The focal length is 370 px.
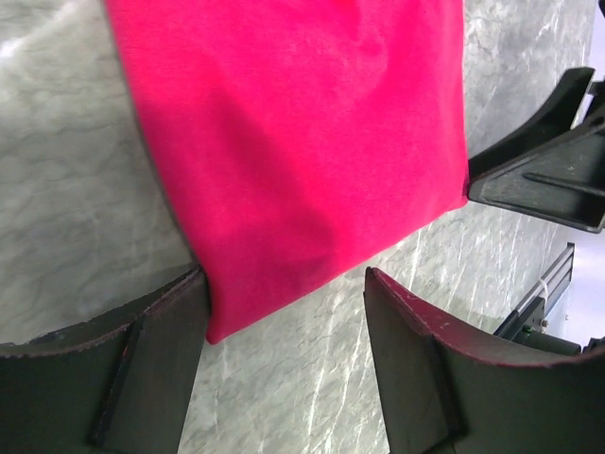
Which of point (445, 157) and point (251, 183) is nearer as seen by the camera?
point (251, 183)

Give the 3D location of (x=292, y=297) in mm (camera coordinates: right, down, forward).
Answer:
(-4, 31, 171)

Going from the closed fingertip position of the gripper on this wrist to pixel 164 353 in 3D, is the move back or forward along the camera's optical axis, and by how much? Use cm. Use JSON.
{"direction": "back", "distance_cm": 4.8}

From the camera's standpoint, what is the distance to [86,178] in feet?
0.39

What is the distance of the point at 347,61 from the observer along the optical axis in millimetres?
168

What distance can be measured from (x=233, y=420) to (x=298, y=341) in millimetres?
49

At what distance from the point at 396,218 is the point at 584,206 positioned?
0.436ft

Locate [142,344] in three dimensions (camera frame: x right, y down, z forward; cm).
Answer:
(-3.8, 2.7, 8.7)

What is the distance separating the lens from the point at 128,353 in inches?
3.17

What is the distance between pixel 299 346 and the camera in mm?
200

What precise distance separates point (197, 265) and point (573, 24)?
544 millimetres

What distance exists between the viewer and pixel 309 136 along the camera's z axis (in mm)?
157

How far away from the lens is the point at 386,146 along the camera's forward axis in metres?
0.19

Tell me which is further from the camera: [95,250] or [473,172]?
[473,172]

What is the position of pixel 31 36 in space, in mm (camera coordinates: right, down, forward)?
(-76, -54, 103)

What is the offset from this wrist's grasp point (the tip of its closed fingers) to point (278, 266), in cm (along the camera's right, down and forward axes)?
(-0.4, -0.2, 1.2)

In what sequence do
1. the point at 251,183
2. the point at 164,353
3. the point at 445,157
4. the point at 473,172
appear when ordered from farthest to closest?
1. the point at 473,172
2. the point at 445,157
3. the point at 251,183
4. the point at 164,353

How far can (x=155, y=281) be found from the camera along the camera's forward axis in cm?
13.9

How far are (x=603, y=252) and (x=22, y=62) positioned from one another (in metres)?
0.78

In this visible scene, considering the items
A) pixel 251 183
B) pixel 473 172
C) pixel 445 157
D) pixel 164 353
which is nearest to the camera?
pixel 164 353

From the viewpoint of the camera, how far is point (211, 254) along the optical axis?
0.14m

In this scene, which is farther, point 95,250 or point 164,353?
point 95,250

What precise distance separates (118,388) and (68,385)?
0.02 m

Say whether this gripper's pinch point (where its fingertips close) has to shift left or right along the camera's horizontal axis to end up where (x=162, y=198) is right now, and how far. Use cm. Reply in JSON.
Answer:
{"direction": "left", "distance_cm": 4.5}

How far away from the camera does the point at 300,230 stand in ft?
0.54

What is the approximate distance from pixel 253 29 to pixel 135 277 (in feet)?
0.33

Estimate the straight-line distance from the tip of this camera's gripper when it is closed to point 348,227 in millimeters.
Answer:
43
